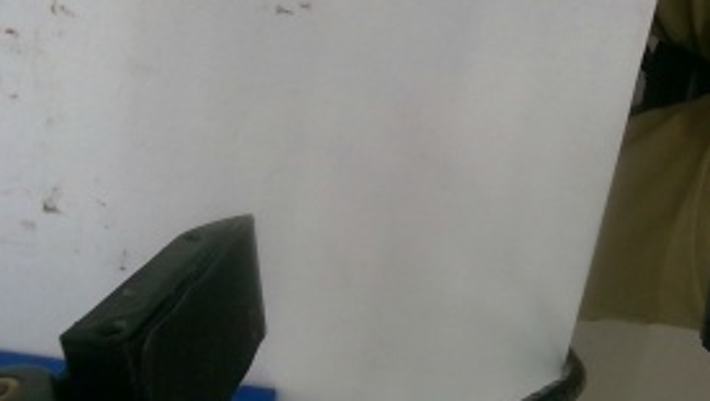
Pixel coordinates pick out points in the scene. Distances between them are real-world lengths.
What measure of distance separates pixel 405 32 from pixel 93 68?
5.56 inches

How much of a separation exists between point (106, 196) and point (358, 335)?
136mm

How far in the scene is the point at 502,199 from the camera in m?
0.258

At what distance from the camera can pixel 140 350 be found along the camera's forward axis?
2.64 inches

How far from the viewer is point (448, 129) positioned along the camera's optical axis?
10.07 inches

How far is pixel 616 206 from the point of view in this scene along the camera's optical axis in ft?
1.191

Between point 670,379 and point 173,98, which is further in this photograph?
point 670,379

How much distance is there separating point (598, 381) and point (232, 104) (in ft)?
2.740

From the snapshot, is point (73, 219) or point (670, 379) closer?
point (73, 219)

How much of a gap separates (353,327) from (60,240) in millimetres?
146

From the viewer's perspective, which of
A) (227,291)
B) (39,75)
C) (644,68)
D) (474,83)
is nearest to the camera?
(227,291)

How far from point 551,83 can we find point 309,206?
0.414 ft

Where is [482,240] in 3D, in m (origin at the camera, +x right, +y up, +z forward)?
(0.061, -0.019, 0.263)

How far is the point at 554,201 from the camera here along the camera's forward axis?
256 mm

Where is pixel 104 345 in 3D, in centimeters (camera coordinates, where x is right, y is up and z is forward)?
(-2.8, -1.6, 6.6)

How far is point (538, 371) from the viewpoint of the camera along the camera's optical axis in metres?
0.271

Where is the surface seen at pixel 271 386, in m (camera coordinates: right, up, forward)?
(-0.041, -0.094, 0.288)

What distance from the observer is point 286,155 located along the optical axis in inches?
10.48

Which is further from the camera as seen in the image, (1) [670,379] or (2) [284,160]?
(1) [670,379]

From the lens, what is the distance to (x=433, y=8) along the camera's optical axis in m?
0.247

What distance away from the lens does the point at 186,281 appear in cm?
7.8

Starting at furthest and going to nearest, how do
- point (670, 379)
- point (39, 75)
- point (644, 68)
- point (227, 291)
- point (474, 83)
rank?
point (670, 379) > point (644, 68) > point (39, 75) > point (474, 83) > point (227, 291)

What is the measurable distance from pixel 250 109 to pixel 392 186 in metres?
0.074
